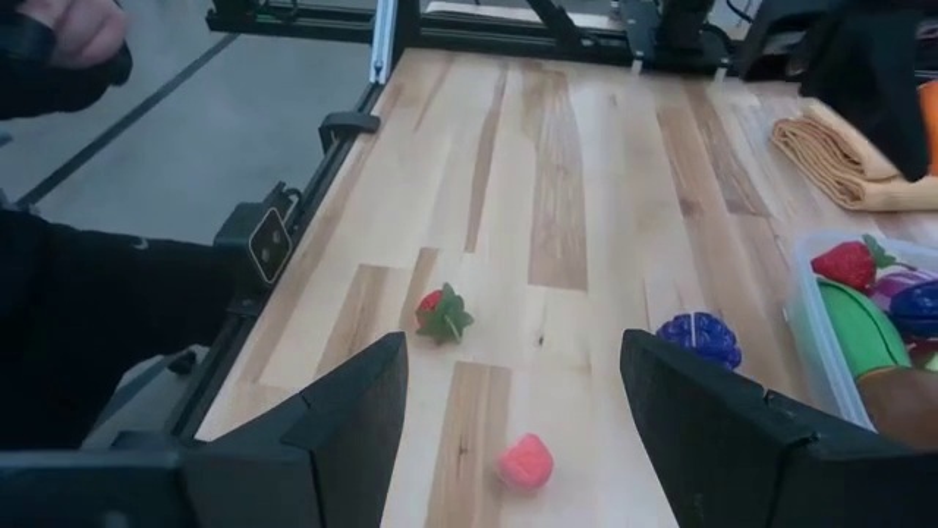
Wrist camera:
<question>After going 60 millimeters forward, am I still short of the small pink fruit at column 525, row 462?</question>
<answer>yes</answer>
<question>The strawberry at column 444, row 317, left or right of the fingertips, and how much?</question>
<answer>left 0.028 meters</answer>
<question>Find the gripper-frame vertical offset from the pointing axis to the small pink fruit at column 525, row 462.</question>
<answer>down 0.126 meters</answer>
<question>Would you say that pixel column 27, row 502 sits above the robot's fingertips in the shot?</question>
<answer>no</answer>
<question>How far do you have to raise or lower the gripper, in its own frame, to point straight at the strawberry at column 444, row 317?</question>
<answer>down 0.084 meters</answer>
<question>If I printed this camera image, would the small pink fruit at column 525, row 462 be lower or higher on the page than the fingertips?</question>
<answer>lower</answer>
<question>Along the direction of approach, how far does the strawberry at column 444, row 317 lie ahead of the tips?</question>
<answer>0.184 meters</answer>
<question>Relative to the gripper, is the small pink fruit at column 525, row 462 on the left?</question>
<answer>no</answer>
